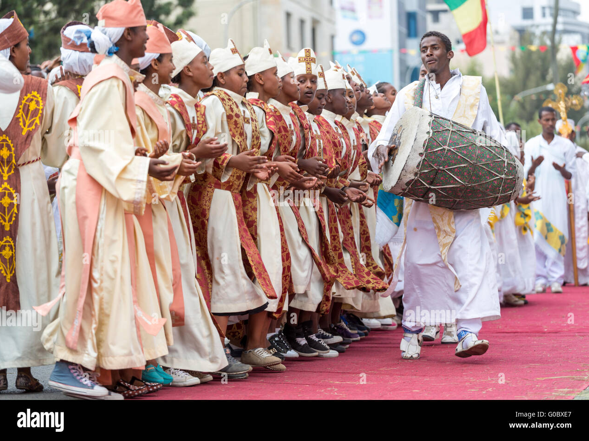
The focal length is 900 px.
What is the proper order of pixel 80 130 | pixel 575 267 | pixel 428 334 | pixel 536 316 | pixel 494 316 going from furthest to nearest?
pixel 575 267 → pixel 536 316 → pixel 428 334 → pixel 494 316 → pixel 80 130

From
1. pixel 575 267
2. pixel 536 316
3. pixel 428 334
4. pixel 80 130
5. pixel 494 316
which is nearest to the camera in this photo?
pixel 80 130

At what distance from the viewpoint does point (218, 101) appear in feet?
18.8

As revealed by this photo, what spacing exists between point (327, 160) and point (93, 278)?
2.88 metres

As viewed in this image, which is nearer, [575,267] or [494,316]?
[494,316]

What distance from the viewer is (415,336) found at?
6.23 m

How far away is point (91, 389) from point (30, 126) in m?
1.56

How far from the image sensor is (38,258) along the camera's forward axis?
5007 millimetres

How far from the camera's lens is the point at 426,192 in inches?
235

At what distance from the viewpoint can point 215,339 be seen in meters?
5.23

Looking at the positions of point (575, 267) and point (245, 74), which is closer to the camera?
point (245, 74)

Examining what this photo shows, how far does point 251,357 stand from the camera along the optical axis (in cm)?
575

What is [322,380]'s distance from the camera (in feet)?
17.4

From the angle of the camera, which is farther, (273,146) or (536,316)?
(536,316)

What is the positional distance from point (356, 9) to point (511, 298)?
5103 centimetres

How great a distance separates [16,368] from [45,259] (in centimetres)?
127

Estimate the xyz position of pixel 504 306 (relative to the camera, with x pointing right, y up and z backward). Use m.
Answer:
(2.46, -1.01, -10.51)

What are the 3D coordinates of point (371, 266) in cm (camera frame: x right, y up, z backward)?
(66, -39, -766)

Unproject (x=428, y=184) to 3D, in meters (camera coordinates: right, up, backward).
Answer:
(0.89, 0.24, -5.92)

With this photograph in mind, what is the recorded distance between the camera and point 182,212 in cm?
533

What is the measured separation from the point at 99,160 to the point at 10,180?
30.7 inches

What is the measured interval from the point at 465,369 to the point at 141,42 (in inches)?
111
